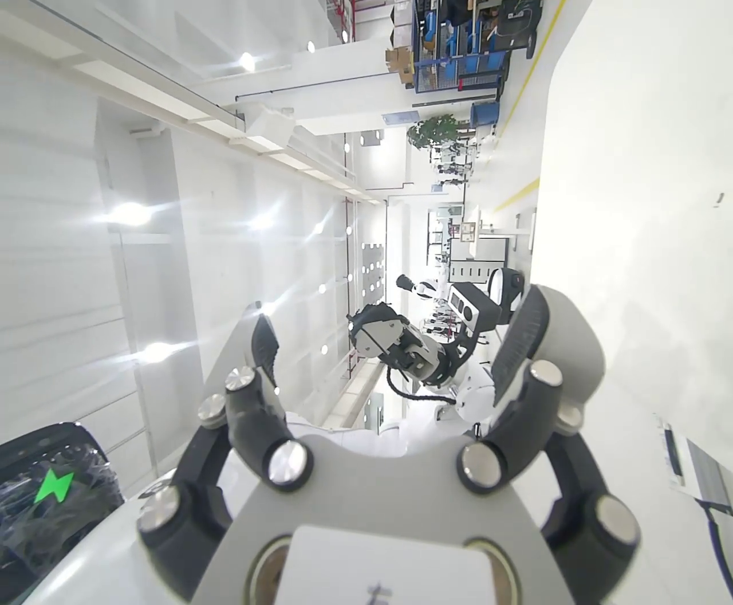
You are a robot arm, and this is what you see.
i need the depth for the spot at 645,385 I'd estimate 0.275 meters.
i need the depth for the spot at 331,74 I'd estimate 4.815 meters.
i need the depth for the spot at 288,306 I'd estimate 6.364 meters.
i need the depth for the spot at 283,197 I'd estimate 6.336 meters.
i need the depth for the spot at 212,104 I'd estimate 4.418 meters.
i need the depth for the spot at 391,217 I'd estimate 7.938 meters.
